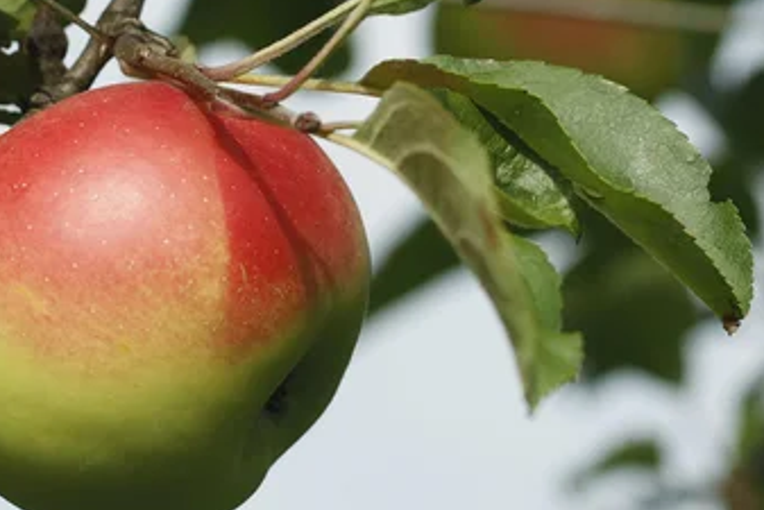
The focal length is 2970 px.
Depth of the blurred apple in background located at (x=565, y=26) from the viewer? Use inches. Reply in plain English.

I'd estimate 30.9 inches.

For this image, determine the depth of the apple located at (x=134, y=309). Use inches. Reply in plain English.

About 17.5 inches from the camera.

